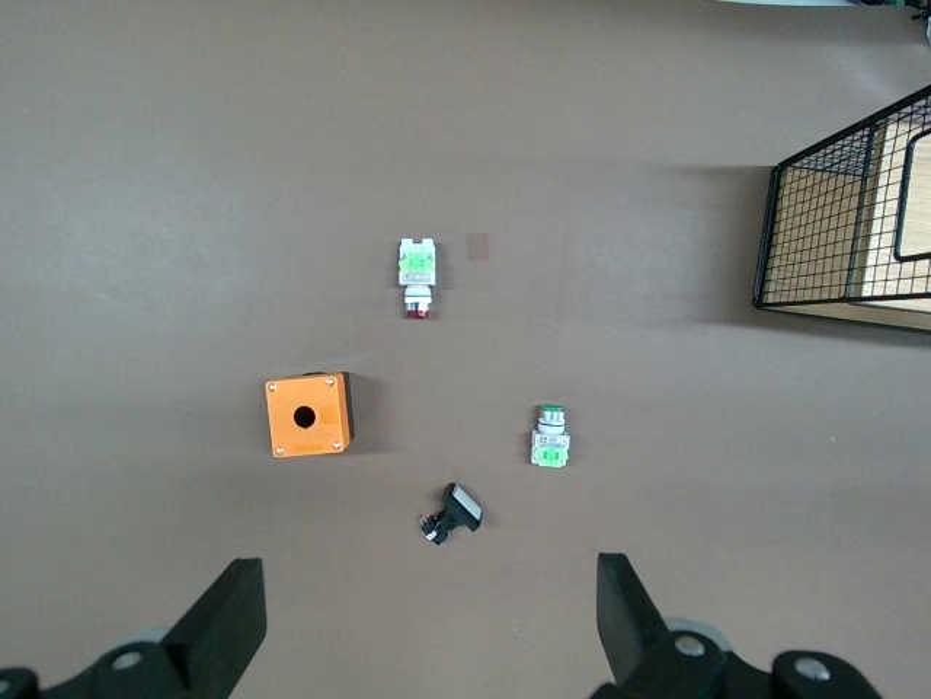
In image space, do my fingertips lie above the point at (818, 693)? Yes.
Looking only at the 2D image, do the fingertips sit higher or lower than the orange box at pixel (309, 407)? In the 2D image, the fingertips appear lower than the orange box at pixel (309, 407).
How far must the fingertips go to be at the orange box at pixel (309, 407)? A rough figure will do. Estimated at 427 millimetres.
